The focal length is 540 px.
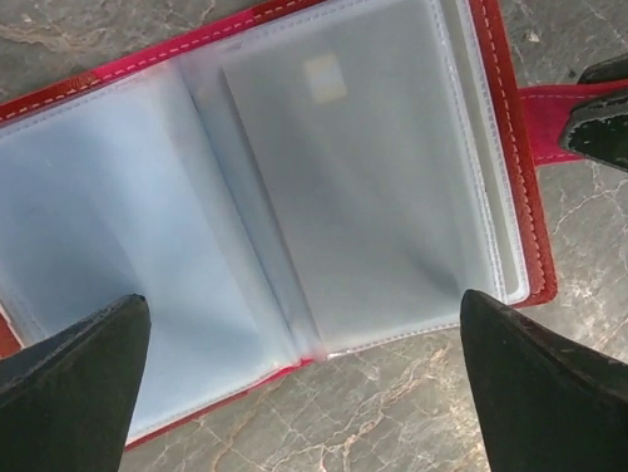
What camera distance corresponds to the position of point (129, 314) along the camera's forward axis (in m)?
0.134

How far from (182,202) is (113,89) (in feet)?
0.107

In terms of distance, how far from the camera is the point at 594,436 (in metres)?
0.080

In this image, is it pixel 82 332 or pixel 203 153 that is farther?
pixel 203 153

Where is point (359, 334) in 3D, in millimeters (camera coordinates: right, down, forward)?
(13, 29, 159)

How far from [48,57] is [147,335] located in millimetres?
75

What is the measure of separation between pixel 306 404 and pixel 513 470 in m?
0.083

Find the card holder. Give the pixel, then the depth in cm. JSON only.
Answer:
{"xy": [20, 142], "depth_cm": 13.1}

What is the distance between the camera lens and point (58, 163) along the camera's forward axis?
134mm

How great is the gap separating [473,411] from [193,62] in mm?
157

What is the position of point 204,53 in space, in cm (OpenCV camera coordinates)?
(-2.7, -4.5, 13.4)

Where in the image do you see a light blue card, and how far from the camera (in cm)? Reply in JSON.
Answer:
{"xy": [83, 211], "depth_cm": 13.8}

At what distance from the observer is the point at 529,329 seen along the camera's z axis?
112 millimetres

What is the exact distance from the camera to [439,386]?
195 mm

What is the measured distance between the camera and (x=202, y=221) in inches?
5.71

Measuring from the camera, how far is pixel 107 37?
0.135m

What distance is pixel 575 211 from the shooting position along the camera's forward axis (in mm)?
191

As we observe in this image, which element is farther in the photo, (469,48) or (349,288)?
(349,288)

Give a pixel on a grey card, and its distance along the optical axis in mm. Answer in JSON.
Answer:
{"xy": [359, 161], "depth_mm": 141}

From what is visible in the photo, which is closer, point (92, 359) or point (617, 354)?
point (92, 359)
